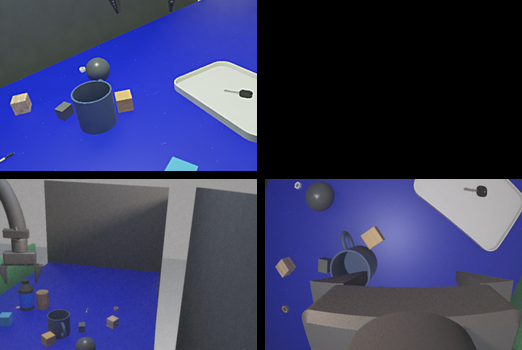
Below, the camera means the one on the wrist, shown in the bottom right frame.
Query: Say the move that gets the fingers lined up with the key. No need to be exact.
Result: You'd go 0.15 meters to the right and 0.13 meters up.
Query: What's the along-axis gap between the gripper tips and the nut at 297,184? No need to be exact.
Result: That'd be 0.21 meters.
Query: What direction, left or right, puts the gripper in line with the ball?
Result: Left, no doubt.
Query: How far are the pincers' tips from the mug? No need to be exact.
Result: 0.25 meters.
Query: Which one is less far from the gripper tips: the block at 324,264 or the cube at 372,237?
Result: Closer one's the cube.
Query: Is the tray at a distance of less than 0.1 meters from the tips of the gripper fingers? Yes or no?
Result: no
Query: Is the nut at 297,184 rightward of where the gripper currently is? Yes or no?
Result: no
